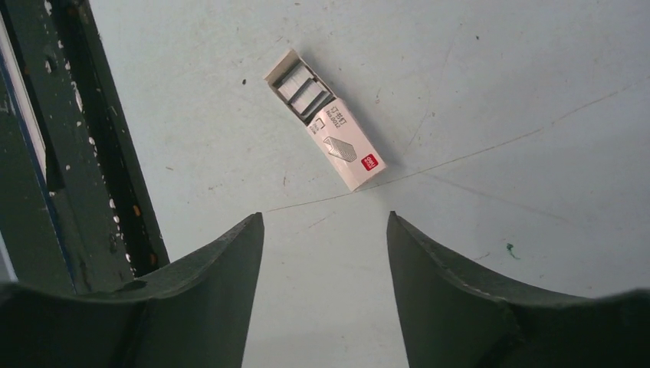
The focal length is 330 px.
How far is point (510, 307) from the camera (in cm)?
5.1
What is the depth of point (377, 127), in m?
0.224
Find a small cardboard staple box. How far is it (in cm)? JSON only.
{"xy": [305, 95], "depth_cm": 22.3}
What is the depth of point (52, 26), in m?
0.264
